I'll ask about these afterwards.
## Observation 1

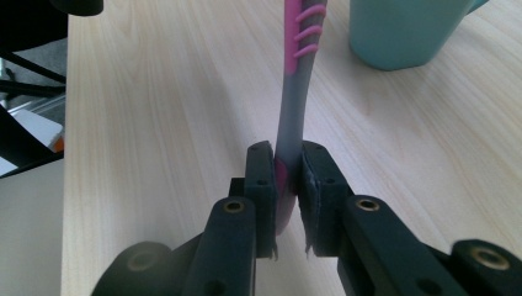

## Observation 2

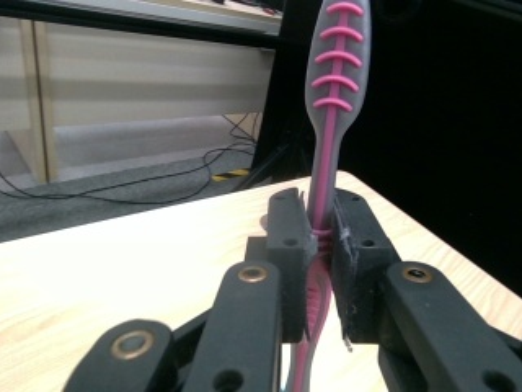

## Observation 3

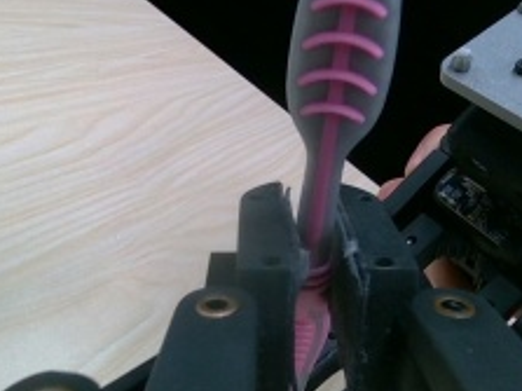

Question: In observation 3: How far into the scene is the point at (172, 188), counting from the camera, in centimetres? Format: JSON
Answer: {"value_cm": 35.4}

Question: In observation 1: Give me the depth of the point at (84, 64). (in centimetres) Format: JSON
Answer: {"value_cm": 27.7}

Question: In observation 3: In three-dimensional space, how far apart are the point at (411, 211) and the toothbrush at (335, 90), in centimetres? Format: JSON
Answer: {"value_cm": 11.3}

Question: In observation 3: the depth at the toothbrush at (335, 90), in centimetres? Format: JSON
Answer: {"value_cm": 8.2}

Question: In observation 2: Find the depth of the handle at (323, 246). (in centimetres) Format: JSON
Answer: {"value_cm": 9.7}

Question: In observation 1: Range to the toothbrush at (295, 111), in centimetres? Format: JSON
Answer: {"value_cm": 8.6}

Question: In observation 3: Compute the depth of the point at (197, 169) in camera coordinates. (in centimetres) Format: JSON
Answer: {"value_cm": 38.7}

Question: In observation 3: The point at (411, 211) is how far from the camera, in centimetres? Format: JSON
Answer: {"value_cm": 18.5}

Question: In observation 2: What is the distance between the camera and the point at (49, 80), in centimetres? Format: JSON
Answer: {"value_cm": 123.9}

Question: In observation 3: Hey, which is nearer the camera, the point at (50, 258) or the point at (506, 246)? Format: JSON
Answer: {"value": "point at (506, 246)"}

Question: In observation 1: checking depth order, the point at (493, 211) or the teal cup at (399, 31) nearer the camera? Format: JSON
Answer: {"value": "point at (493, 211)"}

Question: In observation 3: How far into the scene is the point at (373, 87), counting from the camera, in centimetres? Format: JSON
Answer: {"value_cm": 8.2}

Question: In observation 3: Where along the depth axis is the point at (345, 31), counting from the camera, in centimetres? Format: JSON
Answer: {"value_cm": 7.9}

